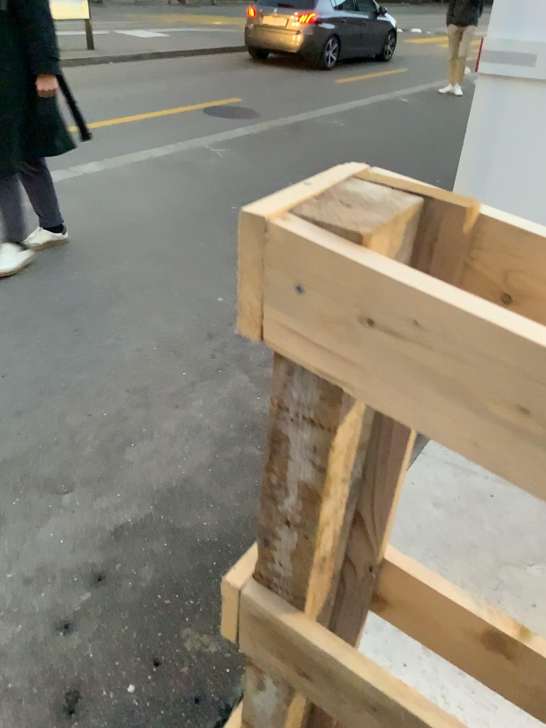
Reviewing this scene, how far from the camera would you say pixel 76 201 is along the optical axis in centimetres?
406

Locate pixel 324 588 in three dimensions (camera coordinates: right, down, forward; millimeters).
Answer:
(68, 300, 778)

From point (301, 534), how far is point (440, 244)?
37 cm

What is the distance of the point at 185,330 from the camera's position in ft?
8.60

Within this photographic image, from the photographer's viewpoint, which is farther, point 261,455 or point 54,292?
point 54,292

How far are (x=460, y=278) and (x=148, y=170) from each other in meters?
4.50

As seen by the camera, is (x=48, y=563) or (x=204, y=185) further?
(x=204, y=185)

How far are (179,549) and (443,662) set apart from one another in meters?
0.70

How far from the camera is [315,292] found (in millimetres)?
520

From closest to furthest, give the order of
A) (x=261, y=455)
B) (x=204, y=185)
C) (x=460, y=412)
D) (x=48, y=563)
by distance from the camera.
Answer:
(x=460, y=412) → (x=48, y=563) → (x=261, y=455) → (x=204, y=185)

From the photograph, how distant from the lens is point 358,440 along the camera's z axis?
657 mm

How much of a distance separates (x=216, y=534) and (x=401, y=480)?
0.60 m

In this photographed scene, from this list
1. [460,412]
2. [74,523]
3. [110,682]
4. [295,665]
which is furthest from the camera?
[74,523]

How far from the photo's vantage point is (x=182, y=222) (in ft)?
12.5

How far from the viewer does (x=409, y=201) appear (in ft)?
1.86

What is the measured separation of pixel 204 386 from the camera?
2.25 metres

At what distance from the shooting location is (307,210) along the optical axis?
54 cm

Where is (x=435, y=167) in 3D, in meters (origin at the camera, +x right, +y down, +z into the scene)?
(0.93, -1.07, 3.42)

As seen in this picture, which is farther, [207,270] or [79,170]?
[79,170]

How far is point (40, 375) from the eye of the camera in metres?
2.28

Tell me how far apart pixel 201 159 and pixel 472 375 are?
15.9 feet

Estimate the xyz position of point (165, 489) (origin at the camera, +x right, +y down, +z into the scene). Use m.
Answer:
(-0.31, 0.39, 1.77)

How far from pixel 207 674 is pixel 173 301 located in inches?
72.9
